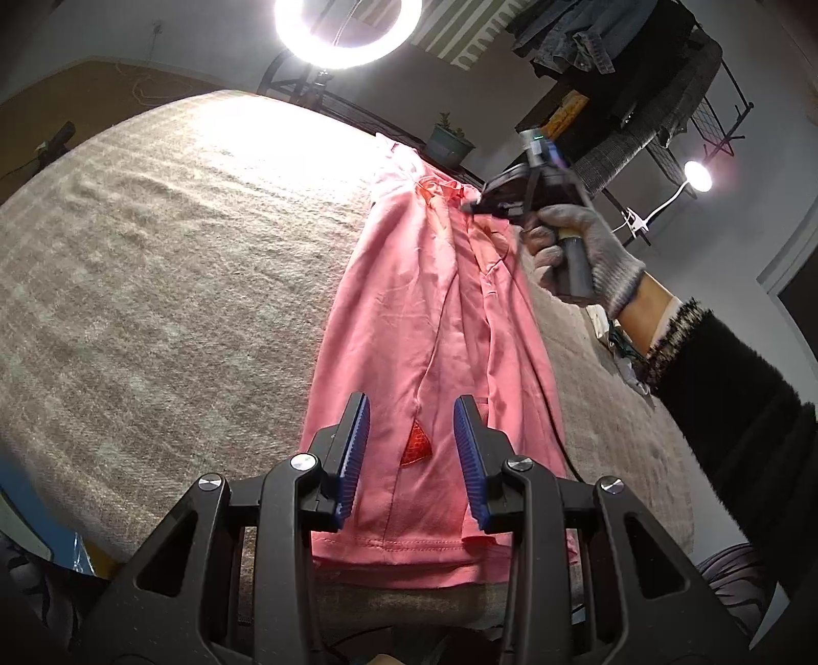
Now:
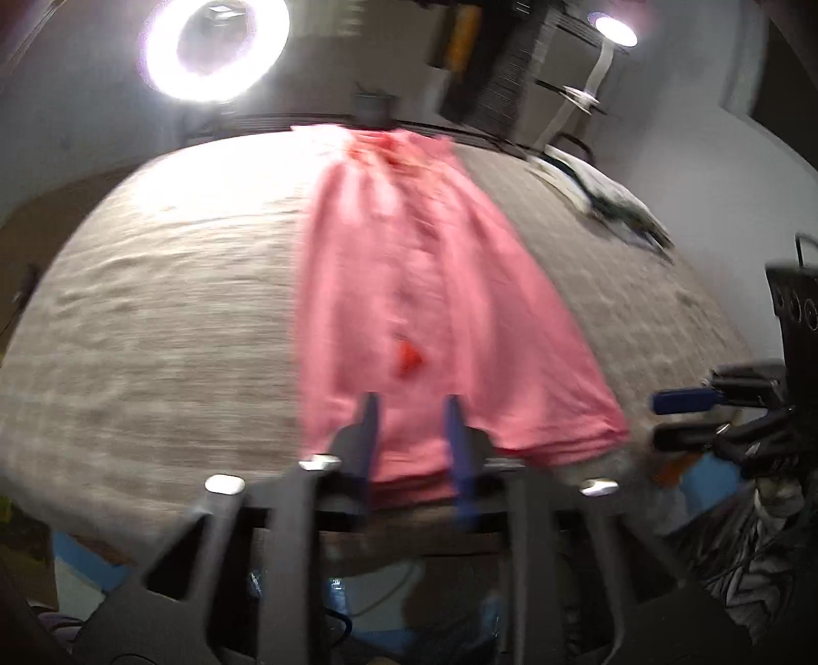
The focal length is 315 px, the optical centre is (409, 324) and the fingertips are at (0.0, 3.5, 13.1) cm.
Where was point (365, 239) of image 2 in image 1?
[411, 294]
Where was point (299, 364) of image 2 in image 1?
[305, 405]
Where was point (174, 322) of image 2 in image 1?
[183, 288]
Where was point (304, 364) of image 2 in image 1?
[312, 409]
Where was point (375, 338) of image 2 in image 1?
[394, 412]
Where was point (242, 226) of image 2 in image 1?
[287, 214]
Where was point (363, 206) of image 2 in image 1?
[417, 255]
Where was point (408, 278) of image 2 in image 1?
[443, 360]
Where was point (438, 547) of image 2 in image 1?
[399, 619]
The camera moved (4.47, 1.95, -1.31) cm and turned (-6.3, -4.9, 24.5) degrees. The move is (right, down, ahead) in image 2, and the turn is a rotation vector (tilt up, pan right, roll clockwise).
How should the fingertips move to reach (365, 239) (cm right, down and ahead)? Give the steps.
Same point in image 1: (411, 294)
Lens distortion: small
Corrected for the turn = (411, 294) rotated by (6.3, 4.9, -24.5) degrees = (417, 256)
Shift in x = 417 − 365 = 52 px
Pixels from centre = 417 − 409 = 8 px
Depth = (focal length × move right − pixels from centre × move ahead) ÷ shift = (315 × 4.47 − 8 × (-1.31)) ÷ 52 = (1408.05 − (-10.48)) ÷ 52 = 1418.53 ÷ 52 = 27.3 cm
Right of the camera ≈ -4.0 cm
Down from the camera ≈ -7.7 cm
Offset = (right, down, depth) − fingertips = (-4.0, -7.7, 27.3) − (0.0, 3.5, 13.1) = (-4.0, -11.2, 14.2) cm
Between the fingers? no
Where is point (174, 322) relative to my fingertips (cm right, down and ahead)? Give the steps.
Same point in image 1: (183, 288)
Lens distortion: too large to triangulate
Depth by eye ≈ 18.3 cm
Right of the camera ≈ -17.2 cm
Down from the camera ≈ -0.2 cm
Offset = (right, down, depth) − fingertips = (-17.2, -0.2, 18.3) − (0.0, 3.5, 13.1) = (-17.2, -3.7, 5.2) cm
Between the fingers? no
